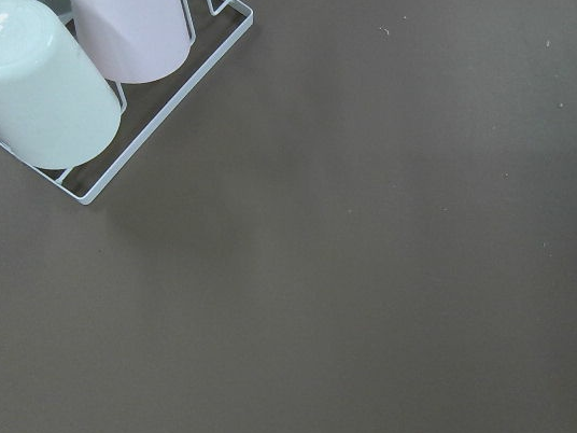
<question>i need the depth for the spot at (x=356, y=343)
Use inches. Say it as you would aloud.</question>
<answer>fifteen inches</answer>
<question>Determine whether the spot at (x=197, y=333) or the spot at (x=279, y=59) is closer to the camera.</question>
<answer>the spot at (x=197, y=333)</answer>
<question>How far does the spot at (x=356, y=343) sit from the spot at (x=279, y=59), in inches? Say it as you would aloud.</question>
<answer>ten inches</answer>
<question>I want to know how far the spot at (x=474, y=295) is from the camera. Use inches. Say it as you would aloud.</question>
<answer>sixteen inches</answer>
